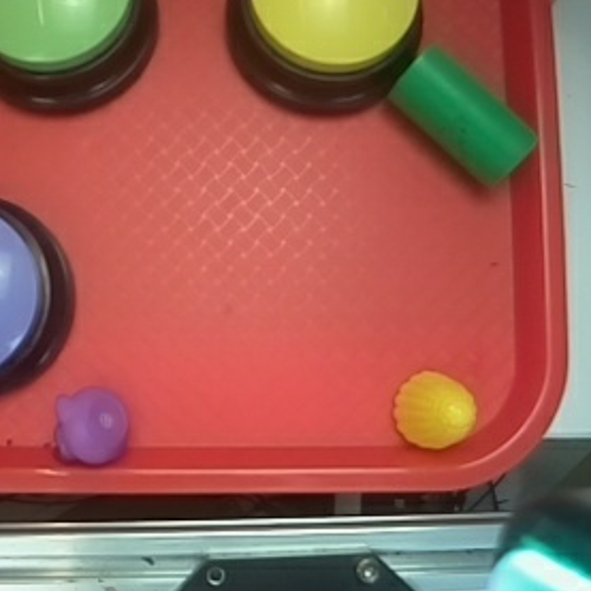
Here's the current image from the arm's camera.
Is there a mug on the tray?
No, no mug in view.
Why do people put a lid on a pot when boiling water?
It traps heat, so the water boils faster and uses less energy.
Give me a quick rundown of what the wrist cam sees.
A red tray with a woven-pattern base holds several round domed buttons on black bases, partly cut off by the frame. A cylinder sits near the right side, with a small rounded purple object and a ridged, shell-like piece near the bottom edge. Below the tray there's a metal rail and a dark bracket with screws.
1.2 cm wide hole, the object at (464, 116) pass or not
Reply YES or NO.
NO
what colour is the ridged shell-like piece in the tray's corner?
Yellow
